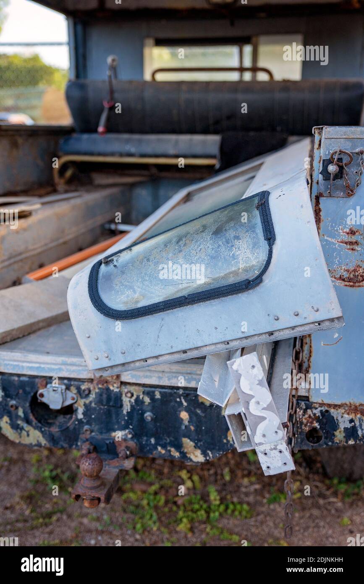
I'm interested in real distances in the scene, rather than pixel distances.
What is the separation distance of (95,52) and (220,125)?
4.94 ft

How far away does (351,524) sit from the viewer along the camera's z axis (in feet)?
7.87

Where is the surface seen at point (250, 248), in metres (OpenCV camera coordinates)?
(0.18, -0.12, 1.43)

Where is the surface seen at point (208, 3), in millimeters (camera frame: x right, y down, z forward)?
(203, -2216, 4078)

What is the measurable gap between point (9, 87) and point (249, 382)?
11303 millimetres

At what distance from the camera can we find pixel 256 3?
4.04 metres

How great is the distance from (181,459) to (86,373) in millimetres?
469

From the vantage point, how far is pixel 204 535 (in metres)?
2.35

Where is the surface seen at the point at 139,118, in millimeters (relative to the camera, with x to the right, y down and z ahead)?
(-323, -1306, 4000)

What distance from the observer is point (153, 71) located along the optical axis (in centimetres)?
427

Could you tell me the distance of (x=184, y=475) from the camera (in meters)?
2.77

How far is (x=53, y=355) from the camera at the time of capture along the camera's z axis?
1.96 meters

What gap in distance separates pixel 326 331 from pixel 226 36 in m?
3.62

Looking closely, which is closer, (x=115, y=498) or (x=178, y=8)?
(x=115, y=498)

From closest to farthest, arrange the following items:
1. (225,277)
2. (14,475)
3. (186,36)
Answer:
(225,277) < (14,475) < (186,36)

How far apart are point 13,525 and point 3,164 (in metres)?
2.28

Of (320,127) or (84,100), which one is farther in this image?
(84,100)

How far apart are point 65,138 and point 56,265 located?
5.43 ft

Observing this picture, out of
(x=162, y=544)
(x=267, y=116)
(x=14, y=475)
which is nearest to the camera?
(x=162, y=544)

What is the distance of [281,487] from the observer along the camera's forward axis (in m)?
2.68

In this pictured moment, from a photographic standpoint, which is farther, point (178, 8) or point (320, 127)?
point (178, 8)

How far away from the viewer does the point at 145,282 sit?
1.57 m

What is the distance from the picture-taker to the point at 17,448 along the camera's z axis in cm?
304
